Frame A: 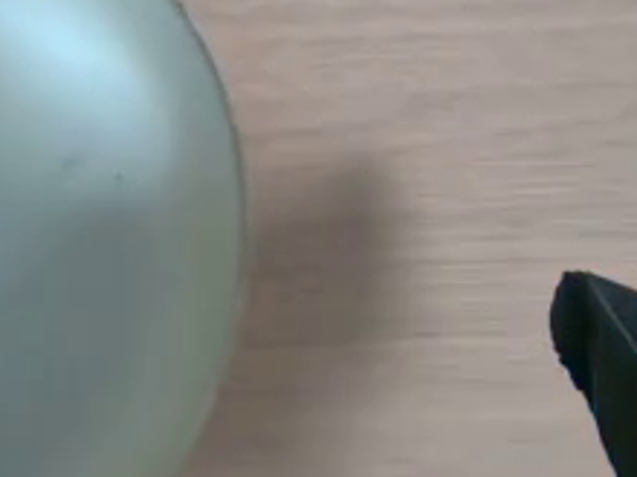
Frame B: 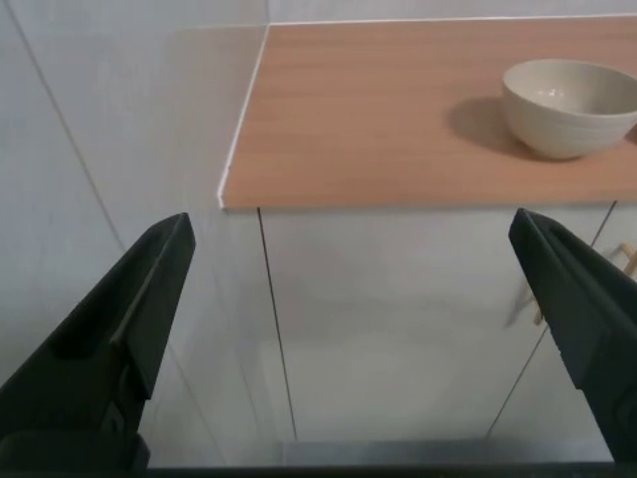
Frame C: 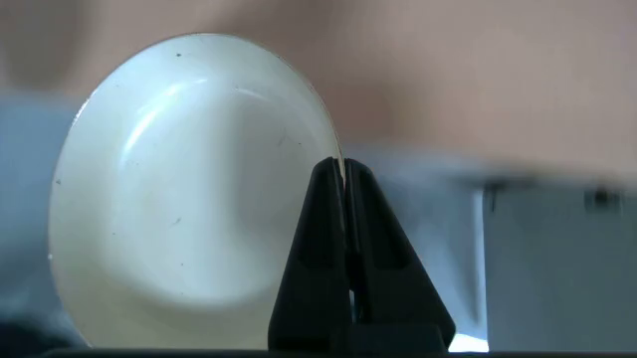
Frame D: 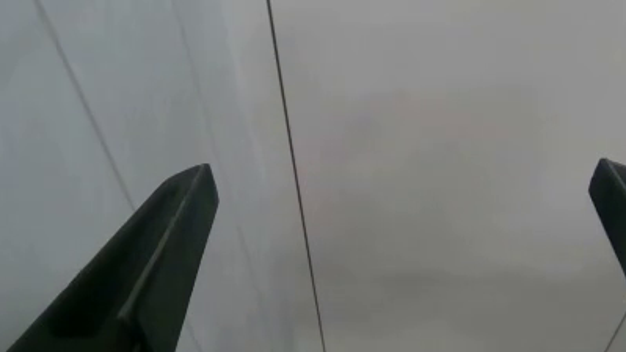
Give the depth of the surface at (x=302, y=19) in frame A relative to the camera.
229mm.

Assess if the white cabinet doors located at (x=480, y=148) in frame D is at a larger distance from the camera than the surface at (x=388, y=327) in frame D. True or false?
False.

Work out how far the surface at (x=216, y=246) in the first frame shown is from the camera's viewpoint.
193mm.

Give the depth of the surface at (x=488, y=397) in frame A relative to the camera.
203mm.

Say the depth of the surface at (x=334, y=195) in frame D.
484mm.

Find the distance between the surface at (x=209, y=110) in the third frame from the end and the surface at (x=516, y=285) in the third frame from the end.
415mm.

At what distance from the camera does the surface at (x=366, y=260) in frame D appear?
544mm.

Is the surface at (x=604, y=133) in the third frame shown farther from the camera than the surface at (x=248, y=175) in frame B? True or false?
False.

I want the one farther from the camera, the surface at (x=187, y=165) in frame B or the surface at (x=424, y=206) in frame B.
The surface at (x=424, y=206) in frame B.

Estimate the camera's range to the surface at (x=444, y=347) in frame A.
205mm.

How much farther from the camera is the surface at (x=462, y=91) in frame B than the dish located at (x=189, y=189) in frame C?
430mm.

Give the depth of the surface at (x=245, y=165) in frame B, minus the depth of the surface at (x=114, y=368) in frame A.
267mm.

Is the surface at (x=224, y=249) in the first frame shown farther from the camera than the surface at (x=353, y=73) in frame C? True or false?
False.

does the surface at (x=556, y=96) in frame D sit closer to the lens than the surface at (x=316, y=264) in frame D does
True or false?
True.

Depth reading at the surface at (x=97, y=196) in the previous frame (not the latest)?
184mm.

